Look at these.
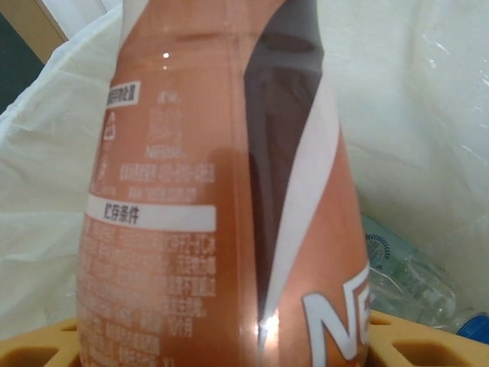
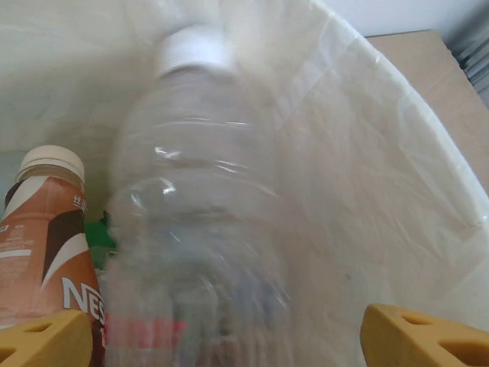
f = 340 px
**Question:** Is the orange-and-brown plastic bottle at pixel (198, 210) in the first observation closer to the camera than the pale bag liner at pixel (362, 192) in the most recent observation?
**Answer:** Yes.

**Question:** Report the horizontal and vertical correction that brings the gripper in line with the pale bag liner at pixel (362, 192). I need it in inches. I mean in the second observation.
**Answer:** Right: 2.3 inches; up: 0.4 inches.

